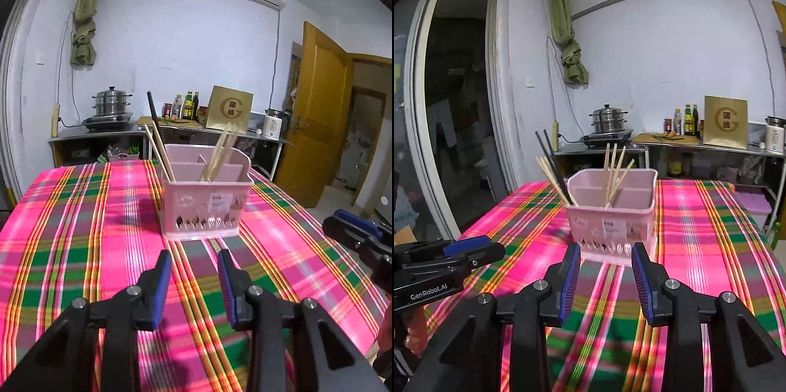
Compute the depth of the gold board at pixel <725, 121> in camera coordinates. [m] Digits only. 0.860
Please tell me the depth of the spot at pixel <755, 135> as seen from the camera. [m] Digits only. 0.940
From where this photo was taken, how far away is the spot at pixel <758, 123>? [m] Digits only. 0.877
